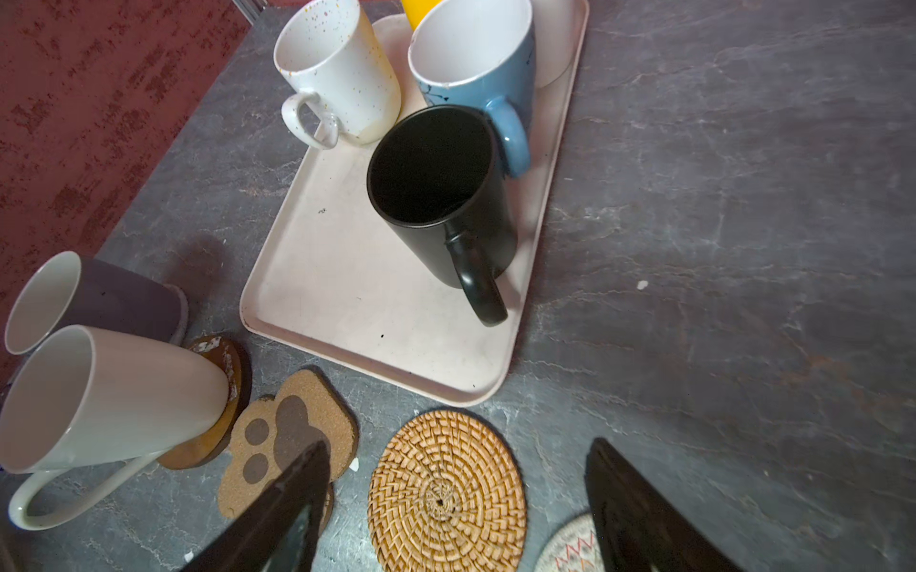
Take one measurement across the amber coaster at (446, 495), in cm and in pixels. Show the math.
True span ~ 10.5 cm
Opposite edges: (369, 491), (523, 491)
Apparent span = 523 - 369 = 154 px
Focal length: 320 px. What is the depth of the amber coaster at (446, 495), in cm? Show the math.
Distance = focal length * true span / apparent span = 320 * 10.5 / 154 = 21.8 cm
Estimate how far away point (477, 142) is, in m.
0.198
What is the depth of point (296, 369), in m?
0.286
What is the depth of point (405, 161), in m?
0.218
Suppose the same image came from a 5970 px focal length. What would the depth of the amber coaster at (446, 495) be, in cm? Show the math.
Distance = focal length * true span / apparent span = 5970 * 10.5 / 154 = 407.0 cm
